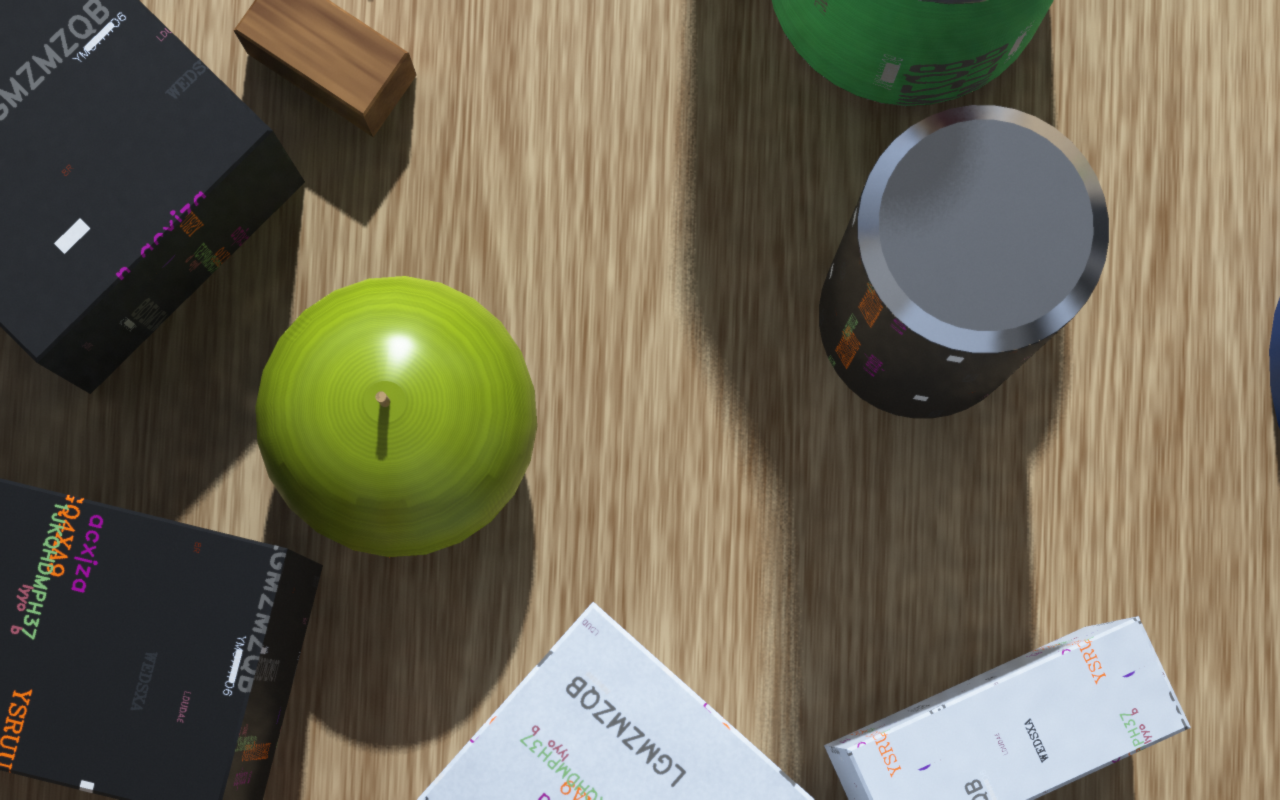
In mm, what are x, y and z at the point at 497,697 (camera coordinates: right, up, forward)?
(-36, -76, 685)

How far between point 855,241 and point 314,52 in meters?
0.175

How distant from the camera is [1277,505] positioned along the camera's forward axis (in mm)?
690

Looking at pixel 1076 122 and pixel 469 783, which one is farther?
pixel 1076 122

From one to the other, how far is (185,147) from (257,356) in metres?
0.076

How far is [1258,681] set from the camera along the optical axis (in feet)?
2.247

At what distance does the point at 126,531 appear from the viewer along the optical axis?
618mm

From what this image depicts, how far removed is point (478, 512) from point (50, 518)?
0.330ft

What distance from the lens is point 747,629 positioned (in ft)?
2.253

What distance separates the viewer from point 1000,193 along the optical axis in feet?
1.849

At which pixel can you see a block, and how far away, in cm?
(329, 57), 67.8 cm

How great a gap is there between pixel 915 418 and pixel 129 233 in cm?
20.3

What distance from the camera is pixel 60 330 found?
2.073 feet

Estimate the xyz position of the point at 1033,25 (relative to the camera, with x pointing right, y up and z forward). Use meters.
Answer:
(0.096, 0.092, 0.660)

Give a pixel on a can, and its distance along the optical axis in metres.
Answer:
[961,260], 0.562 metres

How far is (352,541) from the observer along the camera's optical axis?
0.647 metres

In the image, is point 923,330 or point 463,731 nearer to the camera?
point 923,330

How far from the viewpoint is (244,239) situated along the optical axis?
695 millimetres
